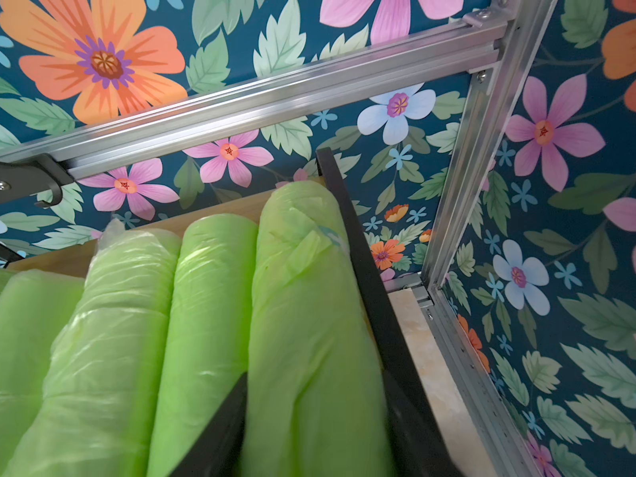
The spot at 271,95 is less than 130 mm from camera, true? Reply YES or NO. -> NO
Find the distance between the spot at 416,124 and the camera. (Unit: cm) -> 32.3
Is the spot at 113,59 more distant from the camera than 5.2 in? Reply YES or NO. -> YES
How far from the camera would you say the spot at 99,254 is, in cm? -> 14.4
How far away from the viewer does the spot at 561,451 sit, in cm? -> 35.4
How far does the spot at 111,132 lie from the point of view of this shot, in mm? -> 226
